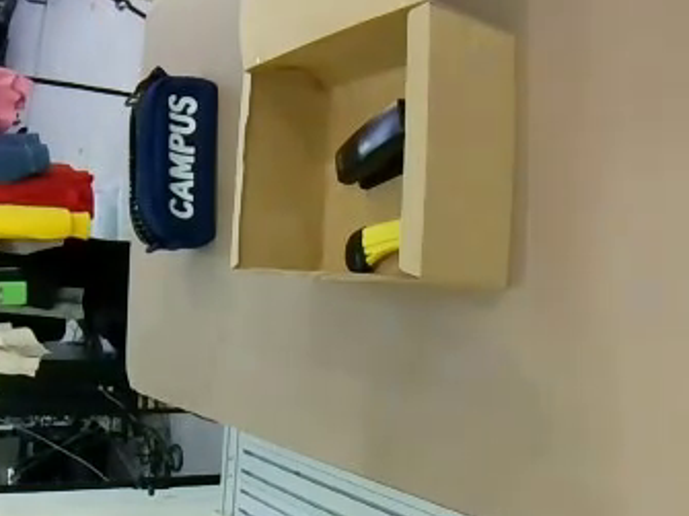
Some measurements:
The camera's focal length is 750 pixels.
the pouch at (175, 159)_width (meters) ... 0.103
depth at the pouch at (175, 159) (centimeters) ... 83.7
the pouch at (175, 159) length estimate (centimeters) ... 20.7
